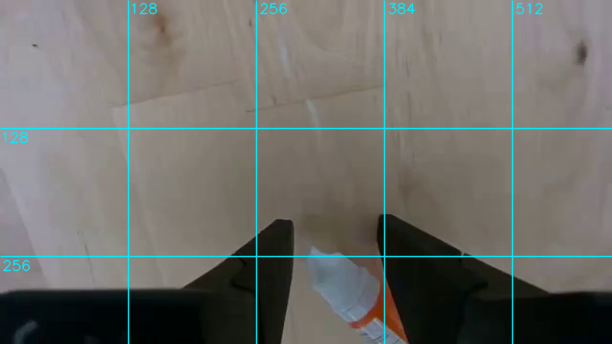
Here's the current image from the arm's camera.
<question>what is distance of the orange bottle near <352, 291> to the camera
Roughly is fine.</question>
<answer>10 cm.</answer>
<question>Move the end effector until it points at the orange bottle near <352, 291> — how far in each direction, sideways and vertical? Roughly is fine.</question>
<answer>Right 0 cm, down 2 cm.</answer>
